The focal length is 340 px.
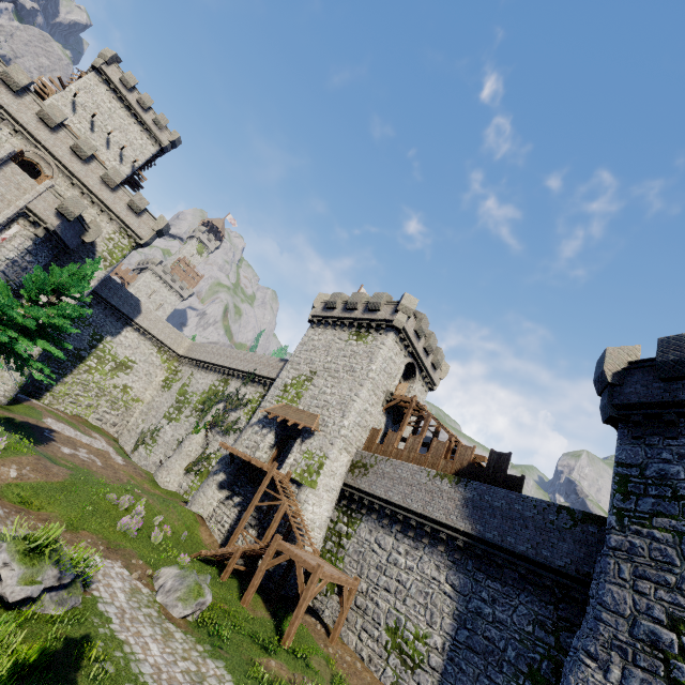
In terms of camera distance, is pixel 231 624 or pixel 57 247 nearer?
pixel 231 624

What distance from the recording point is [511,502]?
54.3ft

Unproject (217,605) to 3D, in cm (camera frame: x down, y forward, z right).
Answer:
(1168, 1522, -554)

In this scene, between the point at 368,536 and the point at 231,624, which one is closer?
the point at 231,624

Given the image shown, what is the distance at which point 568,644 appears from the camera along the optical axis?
12711 mm

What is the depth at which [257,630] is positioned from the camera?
14.9 meters

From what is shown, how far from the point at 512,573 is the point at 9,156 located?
141 feet

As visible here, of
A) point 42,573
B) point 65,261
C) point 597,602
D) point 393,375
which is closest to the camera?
point 42,573

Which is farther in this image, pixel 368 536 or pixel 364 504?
pixel 364 504

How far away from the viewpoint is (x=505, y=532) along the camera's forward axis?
1591 centimetres

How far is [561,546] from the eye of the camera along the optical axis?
14.2 m

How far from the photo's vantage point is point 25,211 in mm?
27406

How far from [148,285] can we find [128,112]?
135ft

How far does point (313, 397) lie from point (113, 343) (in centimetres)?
3108

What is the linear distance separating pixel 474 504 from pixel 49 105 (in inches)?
1788

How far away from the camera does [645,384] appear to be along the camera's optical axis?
1353cm

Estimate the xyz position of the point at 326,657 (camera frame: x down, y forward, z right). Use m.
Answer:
(14.06, 15.27, -0.69)

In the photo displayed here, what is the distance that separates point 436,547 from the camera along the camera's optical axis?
18.1 metres

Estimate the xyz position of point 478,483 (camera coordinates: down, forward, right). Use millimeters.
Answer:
(7468, 18172, 7240)

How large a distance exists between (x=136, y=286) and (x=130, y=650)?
8046 centimetres

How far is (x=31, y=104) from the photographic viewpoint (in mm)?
29578

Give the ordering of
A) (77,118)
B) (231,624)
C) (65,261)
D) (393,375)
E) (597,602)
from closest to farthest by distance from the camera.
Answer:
(597,602)
(231,624)
(393,375)
(65,261)
(77,118)

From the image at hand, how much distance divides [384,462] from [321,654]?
10494mm
